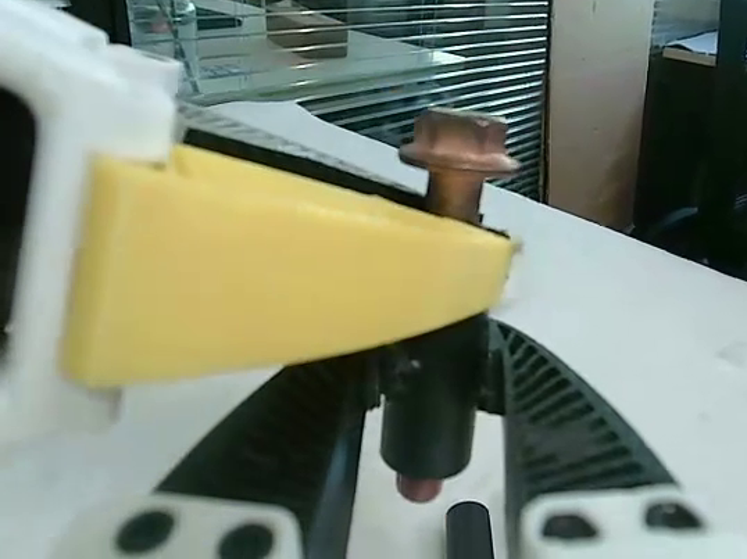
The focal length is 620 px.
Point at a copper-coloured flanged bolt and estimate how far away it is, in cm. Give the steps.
Pixel: (461, 146)
Edges: (415, 127), (484, 180)
Apparent span = sqrt((484 - 415)^2 + (180 - 127)^2) = 87 px
Actual span: about 1.7 cm
Depth = focal length * actual span / apparent span = 620 * 1.7 / 87 = 12.1 cm
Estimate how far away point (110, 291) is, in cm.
6.7
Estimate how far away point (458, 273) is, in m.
0.111
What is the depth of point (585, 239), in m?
0.510
